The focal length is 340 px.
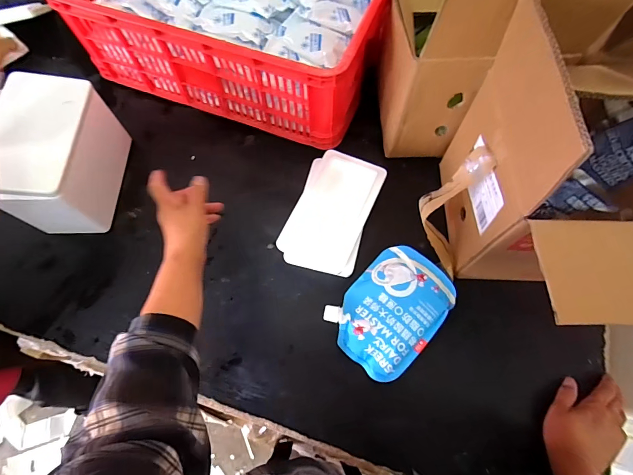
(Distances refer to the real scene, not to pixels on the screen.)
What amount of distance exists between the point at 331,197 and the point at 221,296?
259mm

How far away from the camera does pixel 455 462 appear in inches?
19.72

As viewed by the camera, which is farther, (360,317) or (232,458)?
(232,458)

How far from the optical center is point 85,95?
575mm

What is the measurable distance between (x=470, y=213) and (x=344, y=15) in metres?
0.453

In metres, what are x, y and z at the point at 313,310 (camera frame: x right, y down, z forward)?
(-0.005, 0.125, 0.583)

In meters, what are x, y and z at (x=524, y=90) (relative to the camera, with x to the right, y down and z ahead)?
(0.229, -0.162, 0.375)

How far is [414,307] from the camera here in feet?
1.779

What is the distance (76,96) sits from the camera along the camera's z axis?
1.860 feet

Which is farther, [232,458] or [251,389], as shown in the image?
[232,458]

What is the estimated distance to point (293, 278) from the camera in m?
0.597

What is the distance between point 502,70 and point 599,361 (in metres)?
0.470

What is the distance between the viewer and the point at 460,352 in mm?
548

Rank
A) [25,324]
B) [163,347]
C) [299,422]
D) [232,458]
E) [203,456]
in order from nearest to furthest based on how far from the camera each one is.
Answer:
1. [203,456]
2. [163,347]
3. [299,422]
4. [25,324]
5. [232,458]

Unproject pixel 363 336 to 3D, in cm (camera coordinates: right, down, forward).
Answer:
(7.4, 15.5, 53.4)

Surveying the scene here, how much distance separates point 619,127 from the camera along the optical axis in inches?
19.65

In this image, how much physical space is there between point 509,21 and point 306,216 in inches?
15.23

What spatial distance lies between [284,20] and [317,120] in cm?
22.6

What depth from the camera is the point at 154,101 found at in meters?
0.765

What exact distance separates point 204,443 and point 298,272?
0.310 meters

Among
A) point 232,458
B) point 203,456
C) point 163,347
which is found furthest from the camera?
point 232,458

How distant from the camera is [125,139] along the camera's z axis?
0.692 m

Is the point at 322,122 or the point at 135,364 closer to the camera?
the point at 135,364
